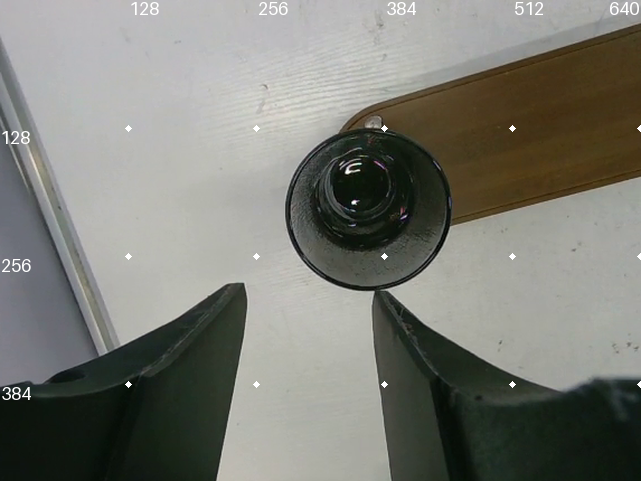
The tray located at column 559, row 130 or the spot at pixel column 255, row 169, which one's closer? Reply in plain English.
The tray located at column 559, row 130, by the look of it.
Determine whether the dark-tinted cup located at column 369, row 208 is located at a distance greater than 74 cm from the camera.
no
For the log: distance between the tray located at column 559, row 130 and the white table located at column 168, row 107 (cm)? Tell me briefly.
Roughly 29.1 cm in a straight line.
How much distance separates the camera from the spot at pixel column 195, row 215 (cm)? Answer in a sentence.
Its depth is about 36.9 cm.
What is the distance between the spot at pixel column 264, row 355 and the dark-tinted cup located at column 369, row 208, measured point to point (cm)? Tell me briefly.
Roughly 17.4 cm in a straight line.
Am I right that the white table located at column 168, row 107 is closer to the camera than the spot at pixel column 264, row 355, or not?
yes
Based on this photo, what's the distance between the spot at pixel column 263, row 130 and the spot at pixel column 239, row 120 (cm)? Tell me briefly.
About 2.0 cm, straight-line.
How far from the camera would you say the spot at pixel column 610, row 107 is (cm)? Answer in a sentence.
I'd say 29.8 cm.
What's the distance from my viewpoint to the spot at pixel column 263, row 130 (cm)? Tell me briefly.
Roughly 34.6 cm from the viewpoint.
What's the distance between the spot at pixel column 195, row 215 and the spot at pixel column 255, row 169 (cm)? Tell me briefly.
~6.5 cm
